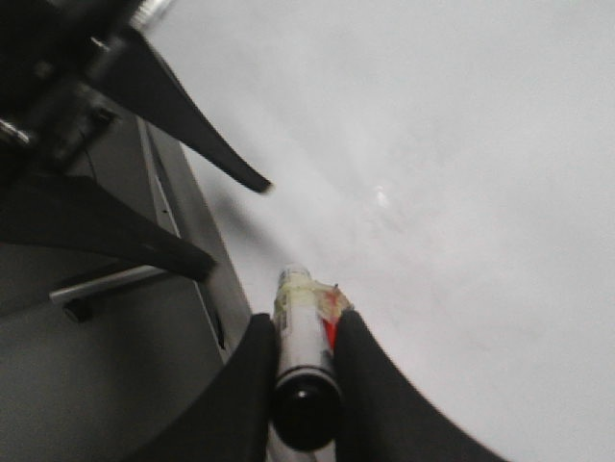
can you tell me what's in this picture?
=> dark gripper fingers reach in over a white tabletop, with a slim white and black object near the table's edge and a grey floor below.
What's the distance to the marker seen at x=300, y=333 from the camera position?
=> 0.101m
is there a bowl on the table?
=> no, there's no bowl on it.
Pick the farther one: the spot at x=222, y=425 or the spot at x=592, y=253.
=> The spot at x=592, y=253
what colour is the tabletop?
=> it's white.
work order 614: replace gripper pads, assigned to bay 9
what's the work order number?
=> work order 614
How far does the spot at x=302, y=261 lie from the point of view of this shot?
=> 0.252m
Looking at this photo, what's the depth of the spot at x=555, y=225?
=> 0.185m
